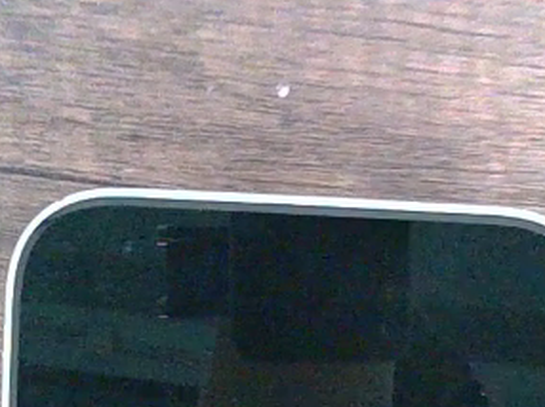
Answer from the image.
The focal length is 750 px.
The scene depth at pixel column 378, row 126 is 11.7cm.
The camera sees pixel column 134, row 255 at a depth of 9.1cm.
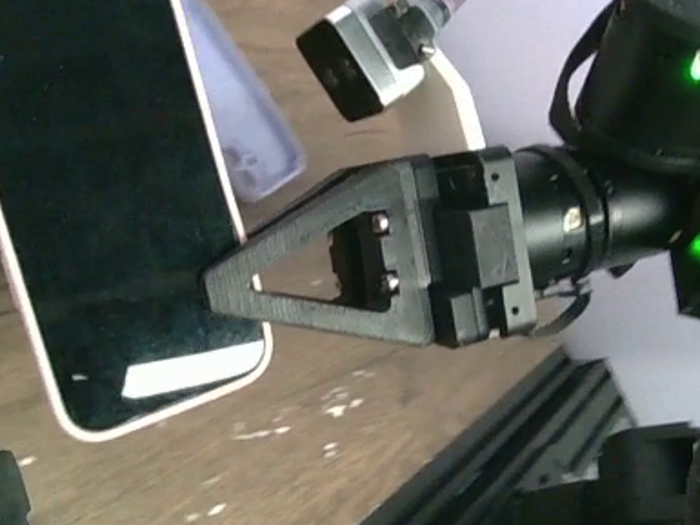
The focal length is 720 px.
The scene depth at pixel column 619, row 35 is 24.9cm.
The camera sees pixel column 459, row 489 at a depth of 51.2cm.
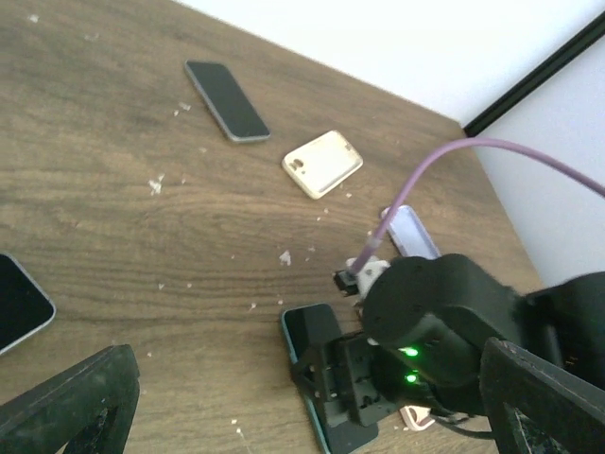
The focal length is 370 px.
The scene depth at pixel column 276, row 393 is 35.0cm.
The camera sees pixel column 338, row 50 at a depth of 72.3cm.
